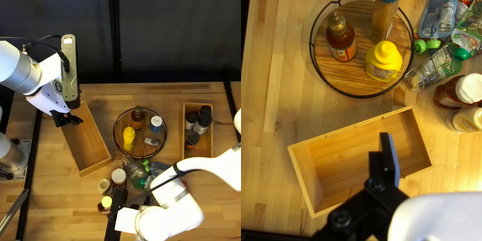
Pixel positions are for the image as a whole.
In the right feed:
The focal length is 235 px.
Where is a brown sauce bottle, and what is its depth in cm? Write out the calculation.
Position in the image: (341, 42)
Edges: (327, 41), (354, 31)
Size in the image = sqrt((354 - 327)^2 + (41 - 31)^2) = 29 px
Real size ≈ 5.3 cm
Distance = focal length * real size / size in the image = 235 * 5.3 / 29 = 42.9 cm
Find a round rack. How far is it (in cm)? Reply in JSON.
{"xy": [329, 80], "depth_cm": 55.5}
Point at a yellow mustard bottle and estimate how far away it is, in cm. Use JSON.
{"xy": [384, 62], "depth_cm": 41.5}
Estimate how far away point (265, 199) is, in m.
0.57
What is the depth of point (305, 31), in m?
0.58
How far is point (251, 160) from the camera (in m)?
0.58
